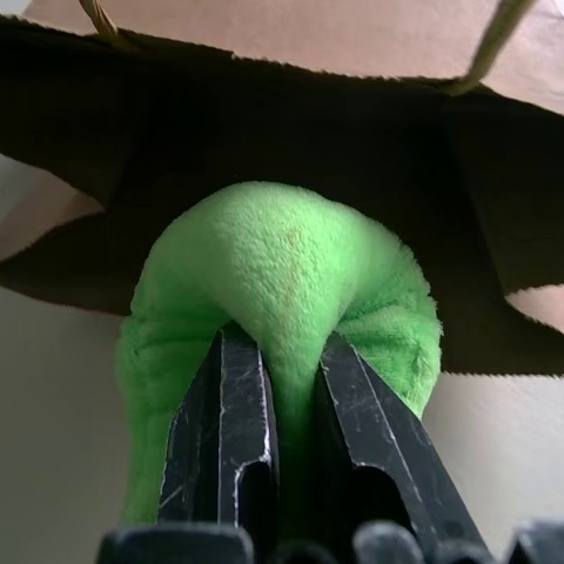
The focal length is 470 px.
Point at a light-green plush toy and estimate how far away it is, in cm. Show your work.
Position in the image: (283, 261)
Opposite edges: (272, 184), (285, 513)
Span in the image = sqrt((285 - 272)^2 + (513 - 184)^2) = 329 px
True span ≈ 5.8 cm
Depth = focal length * true span / span in the image = 470 * 5.8 / 329 = 8.3 cm
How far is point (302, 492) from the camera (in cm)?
6.9
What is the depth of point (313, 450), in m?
0.069
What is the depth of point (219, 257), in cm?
8.1
